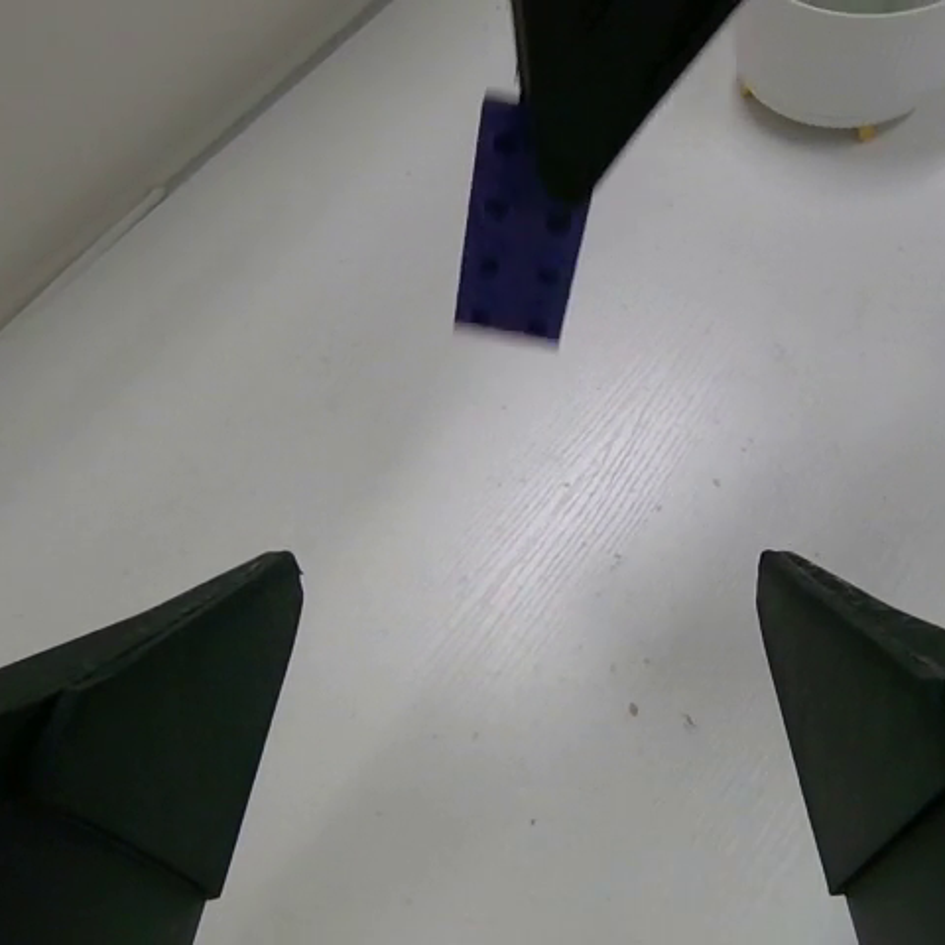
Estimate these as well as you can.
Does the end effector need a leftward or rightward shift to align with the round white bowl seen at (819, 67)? right
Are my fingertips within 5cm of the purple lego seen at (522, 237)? no
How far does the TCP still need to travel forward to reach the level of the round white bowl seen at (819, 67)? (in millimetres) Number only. 405
